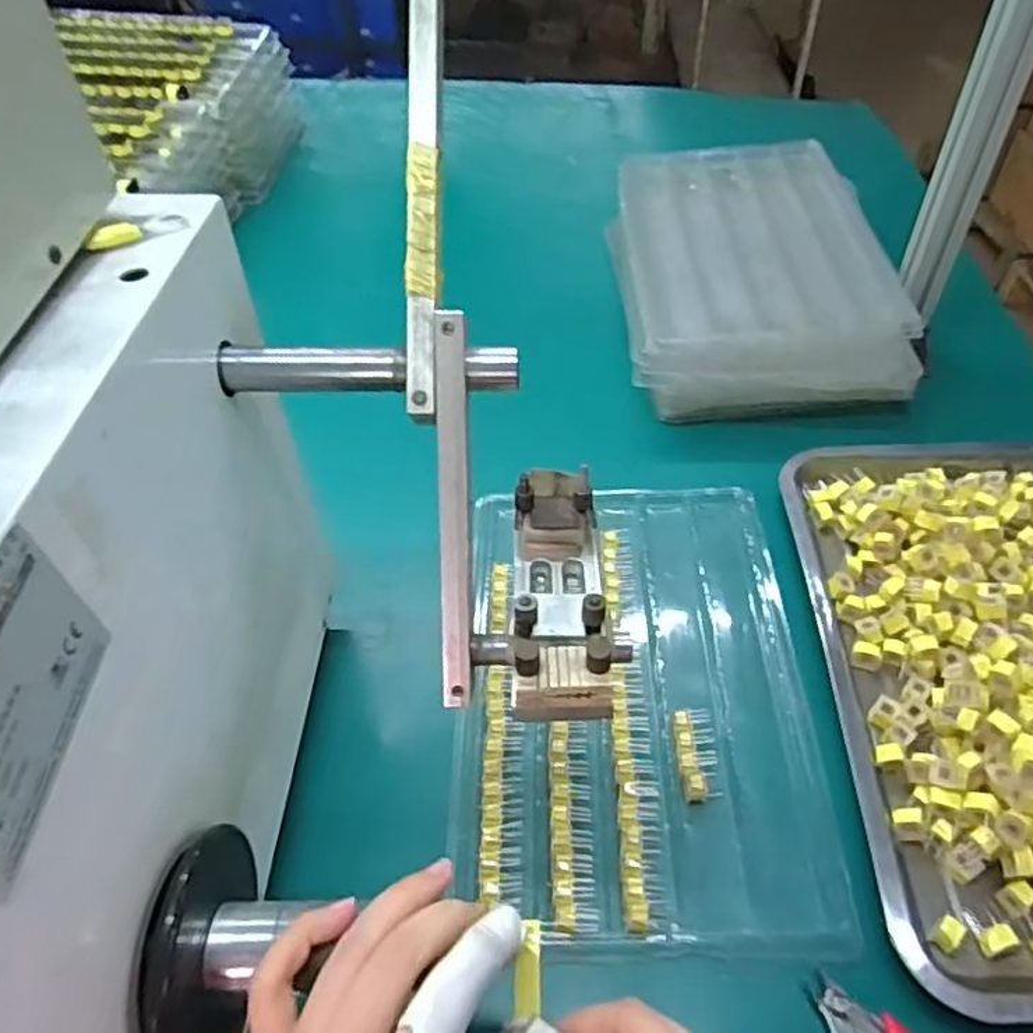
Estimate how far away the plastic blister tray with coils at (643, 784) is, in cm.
51.1
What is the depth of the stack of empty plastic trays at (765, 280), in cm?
74.6
